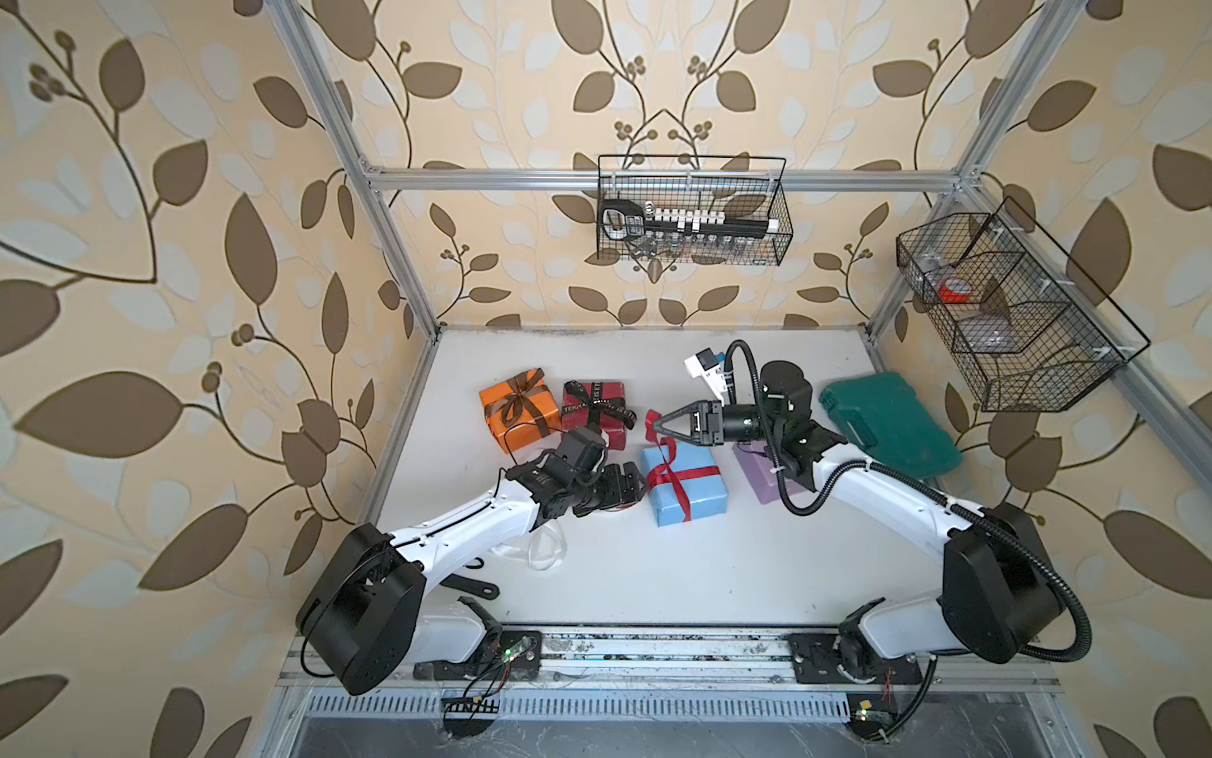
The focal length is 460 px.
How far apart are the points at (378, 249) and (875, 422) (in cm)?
114.9
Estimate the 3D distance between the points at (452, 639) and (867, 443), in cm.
85.0
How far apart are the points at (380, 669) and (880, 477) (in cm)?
55.7
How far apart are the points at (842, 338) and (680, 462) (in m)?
0.61
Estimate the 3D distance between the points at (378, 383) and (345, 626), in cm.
68.8
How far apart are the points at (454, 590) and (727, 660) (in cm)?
47.8
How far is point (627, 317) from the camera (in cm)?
123.2
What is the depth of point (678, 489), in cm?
81.3
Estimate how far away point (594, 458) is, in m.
0.69
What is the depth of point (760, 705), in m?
0.71
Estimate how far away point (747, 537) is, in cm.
85.6
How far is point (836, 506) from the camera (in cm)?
57.3
